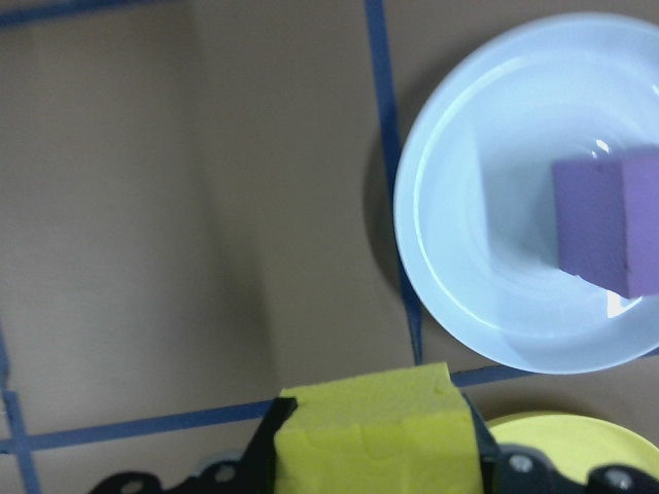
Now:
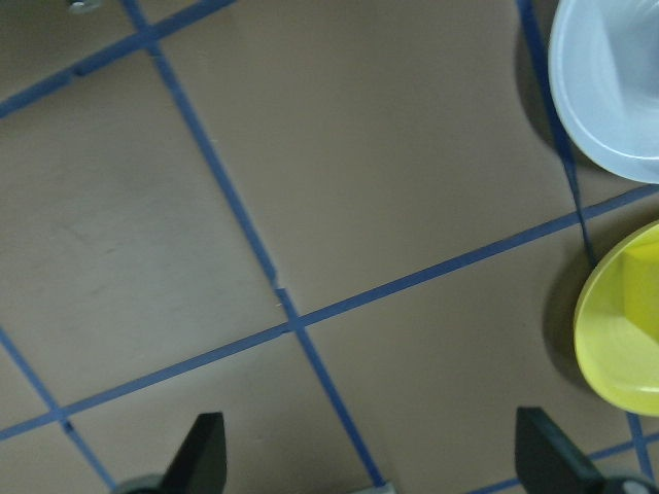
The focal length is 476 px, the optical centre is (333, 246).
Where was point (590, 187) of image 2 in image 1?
[435, 350]
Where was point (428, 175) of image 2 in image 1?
[235, 286]
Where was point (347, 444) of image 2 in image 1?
out of view
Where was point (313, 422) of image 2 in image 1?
out of view
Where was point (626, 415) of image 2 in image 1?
out of view
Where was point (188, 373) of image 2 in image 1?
out of view
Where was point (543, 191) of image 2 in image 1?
[379, 343]
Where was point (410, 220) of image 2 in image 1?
[201, 339]
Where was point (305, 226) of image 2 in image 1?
[58, 314]
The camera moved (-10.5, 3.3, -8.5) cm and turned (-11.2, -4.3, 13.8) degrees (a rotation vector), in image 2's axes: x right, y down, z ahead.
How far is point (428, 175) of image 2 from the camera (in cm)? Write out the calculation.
Match in image 1: (235, 286)
Lens distortion: small
Corrected for the turn = (235, 286) rotated by (11.2, 4.3, -13.8) degrees = (273, 211)
Disparity in x = 273 - 428 = -155 px
Pixels from centre = 273 - 333 = -60 px
Depth = (focal length · move right - pixels from centre · move ahead) / disparity = (476 · (-10.5) - (-60) · (-8.5)) / (-155) = (-4998 - 510) / (-155) = -5508 / (-155) = 35.5 cm
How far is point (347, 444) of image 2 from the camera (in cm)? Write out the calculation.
Match in image 1: out of view, so can't triangulate
Depth by eye ≈ 44.4 cm
